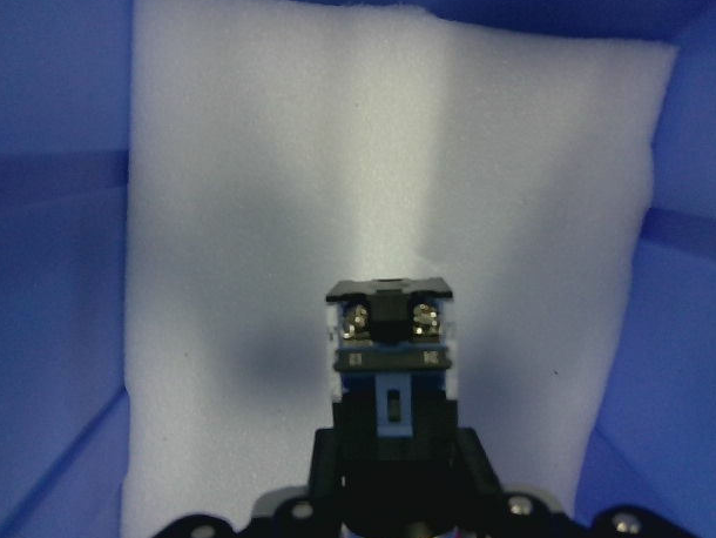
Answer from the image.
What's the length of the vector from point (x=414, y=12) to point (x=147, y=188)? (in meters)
~0.102 meters

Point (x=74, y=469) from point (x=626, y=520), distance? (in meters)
~0.150 meters

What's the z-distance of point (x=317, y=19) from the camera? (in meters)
~0.169 meters

